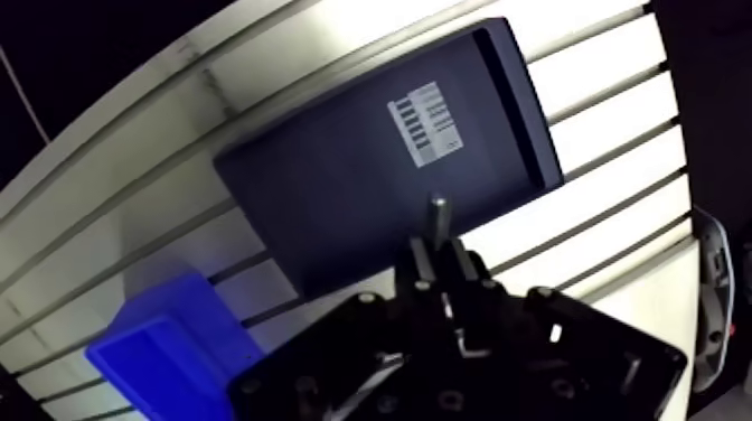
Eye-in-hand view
If the robot picked up the blue bin at pixel (174, 348), would it need to carry it left or right to reach the white printed label at pixel (421, 115)?
right
Does the white printed label at pixel (421, 115) have a width larger than 8 cm?
nope
The white printed label at pixel (421, 115) is the goal: which vertical direction on screen gets the blue bin at pixel (174, 348) there?
up
